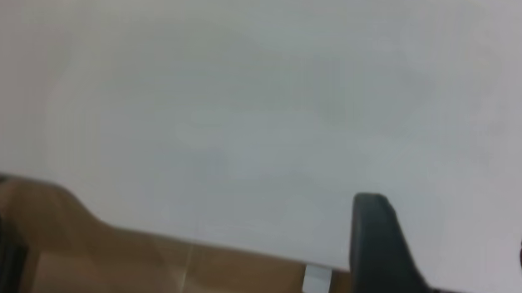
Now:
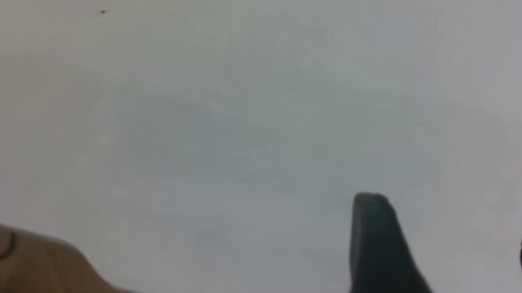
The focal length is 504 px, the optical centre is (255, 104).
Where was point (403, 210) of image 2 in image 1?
[395, 134]
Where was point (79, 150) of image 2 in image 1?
[57, 89]
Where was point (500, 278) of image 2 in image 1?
[492, 196]
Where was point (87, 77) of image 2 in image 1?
[57, 9]
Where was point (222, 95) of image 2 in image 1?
[204, 23]
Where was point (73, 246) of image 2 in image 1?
[62, 188]
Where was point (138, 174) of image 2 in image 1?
[122, 112]
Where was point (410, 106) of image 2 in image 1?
[402, 24]
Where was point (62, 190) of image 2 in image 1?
[44, 132]
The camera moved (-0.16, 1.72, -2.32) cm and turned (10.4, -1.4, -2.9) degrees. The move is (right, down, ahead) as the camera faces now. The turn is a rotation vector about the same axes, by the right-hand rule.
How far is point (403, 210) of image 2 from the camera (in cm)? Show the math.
Match in image 1: (395, 134)
Lens distortion: small
With the camera's turn undone = (395, 134) rotated by (-10.4, 1.4, 2.9) degrees = (409, 236)
Parallax in y = 236 - 210 = 26 px
Pixels from centre = 236 - 104 = 132 px
Depth = (focal length * move down - pixels from centre * move ahead) / parallax = (504 * 1.72 - 132 * (-2.32)) / 26 = (866.88 - (-306.24)) / 26 = 1173.12 / 26 = 45.1 cm
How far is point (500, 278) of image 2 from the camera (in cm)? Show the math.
Match in image 1: (492, 196)
Lens distortion: small
With the camera's turn undone = (492, 196) rotated by (-10.4, 1.4, 2.9) degrees = (513, 310)
Parallax in y = 310 - 278 = 32 px
Pixels from centre = 310 - 104 = 206 px
Depth = (focal length * move down - pixels from centre * move ahead) / parallax = (504 * 1.72 - 206 * (-2.32)) / 32 = (866.88 - (-477.92)) / 32 = 1344.8 / 32 = 42.0 cm
